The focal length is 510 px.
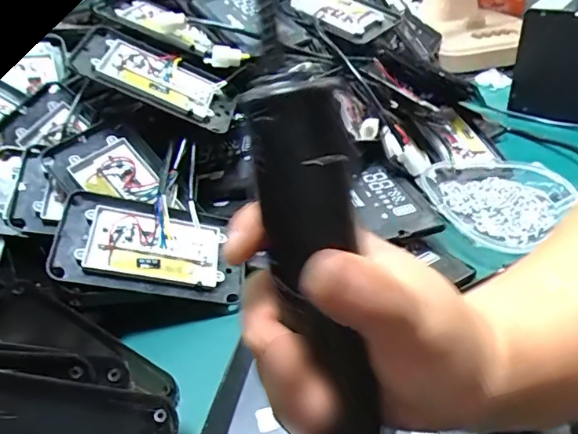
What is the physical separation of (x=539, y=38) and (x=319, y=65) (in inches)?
12.42

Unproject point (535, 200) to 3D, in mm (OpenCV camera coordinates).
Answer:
(255, -17, 525)

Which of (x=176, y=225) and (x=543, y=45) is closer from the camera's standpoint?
(x=176, y=225)

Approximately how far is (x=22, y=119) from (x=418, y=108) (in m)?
0.439

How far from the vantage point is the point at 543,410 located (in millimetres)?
224

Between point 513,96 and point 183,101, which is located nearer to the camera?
point 183,101

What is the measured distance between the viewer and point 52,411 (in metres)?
0.239

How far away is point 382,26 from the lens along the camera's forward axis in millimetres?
647

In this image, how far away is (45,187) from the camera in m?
0.456

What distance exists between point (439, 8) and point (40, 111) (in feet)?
2.642

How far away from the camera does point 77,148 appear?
46.7 cm

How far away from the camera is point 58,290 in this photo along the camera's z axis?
1.269 feet

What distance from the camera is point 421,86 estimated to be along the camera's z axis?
2.367 feet

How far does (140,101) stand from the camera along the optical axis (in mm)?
495

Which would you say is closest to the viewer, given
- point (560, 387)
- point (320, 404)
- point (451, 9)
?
point (320, 404)

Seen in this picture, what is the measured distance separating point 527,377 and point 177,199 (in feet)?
1.131

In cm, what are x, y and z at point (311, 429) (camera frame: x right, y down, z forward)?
(0.9, 8.2, 19.5)

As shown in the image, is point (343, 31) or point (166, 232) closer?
point (166, 232)

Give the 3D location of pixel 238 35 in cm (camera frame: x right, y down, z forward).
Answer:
(-5.8, -20.8, 58.2)

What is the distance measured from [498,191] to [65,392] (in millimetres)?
455

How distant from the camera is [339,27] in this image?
0.671 metres

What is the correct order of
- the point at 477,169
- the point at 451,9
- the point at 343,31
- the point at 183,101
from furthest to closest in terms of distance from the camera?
the point at 451,9
the point at 343,31
the point at 477,169
the point at 183,101

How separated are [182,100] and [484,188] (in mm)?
329
